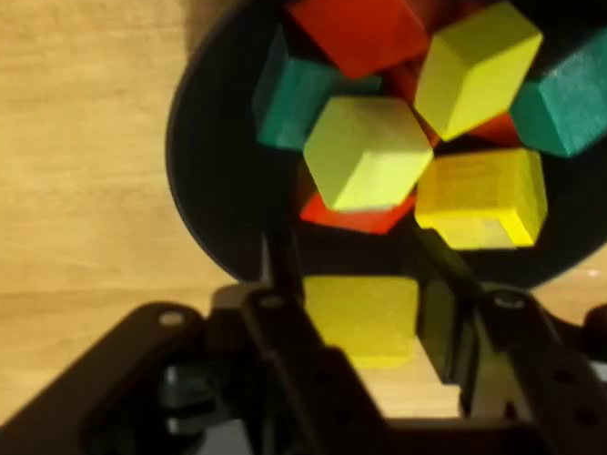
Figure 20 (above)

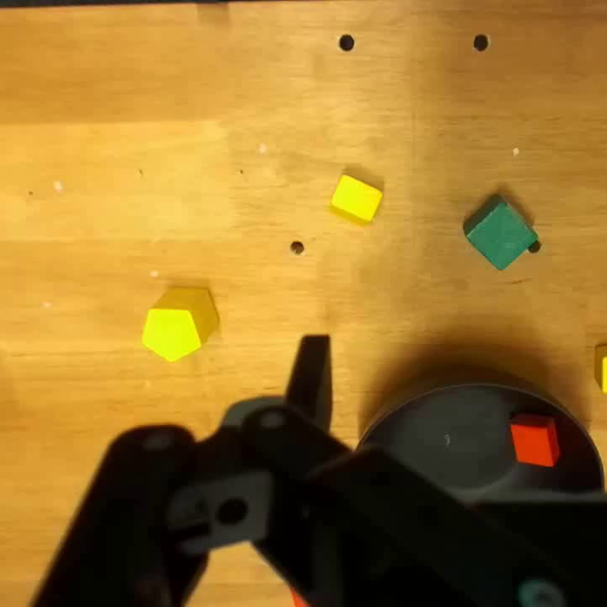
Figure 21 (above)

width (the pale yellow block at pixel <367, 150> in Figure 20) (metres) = 0.047
